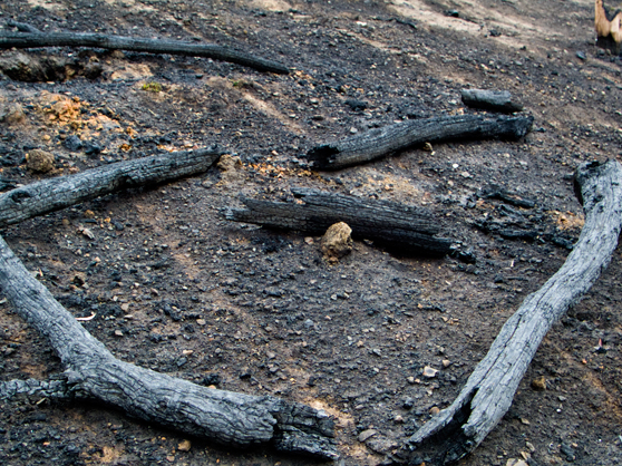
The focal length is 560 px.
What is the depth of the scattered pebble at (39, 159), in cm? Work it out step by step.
Opposite edges: (26, 160), (55, 160)
Actual size ≈ 26.4 cm
Size in pixels = 55 - 26 = 29 px
Distance from the camera = focal length · actual size / size in pixels = 560 · 26.4 / 29 = 509.8 cm
